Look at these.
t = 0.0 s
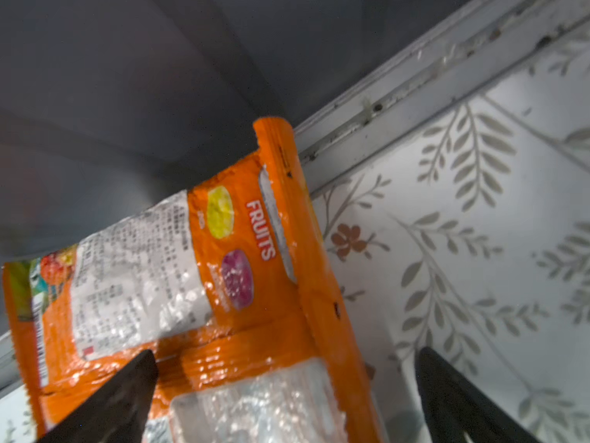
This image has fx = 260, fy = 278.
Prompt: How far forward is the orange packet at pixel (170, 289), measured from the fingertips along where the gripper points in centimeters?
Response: 0.9 cm

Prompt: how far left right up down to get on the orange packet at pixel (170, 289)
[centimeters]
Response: left: 4.0 cm / up: 2.4 cm

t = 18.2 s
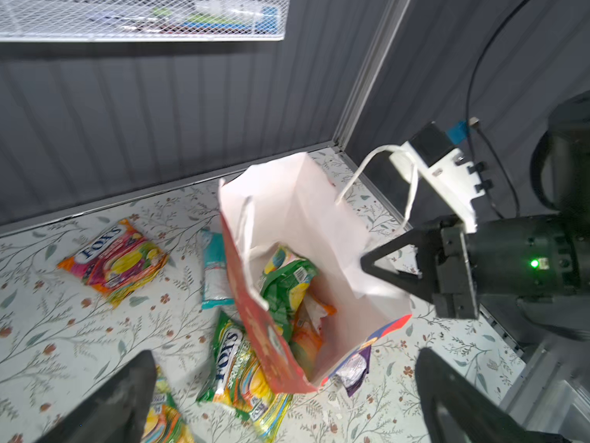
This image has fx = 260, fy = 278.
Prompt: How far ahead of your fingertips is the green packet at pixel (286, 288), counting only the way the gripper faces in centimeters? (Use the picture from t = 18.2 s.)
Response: 24.2 cm

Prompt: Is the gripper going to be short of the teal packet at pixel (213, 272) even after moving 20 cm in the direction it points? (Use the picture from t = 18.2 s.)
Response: yes

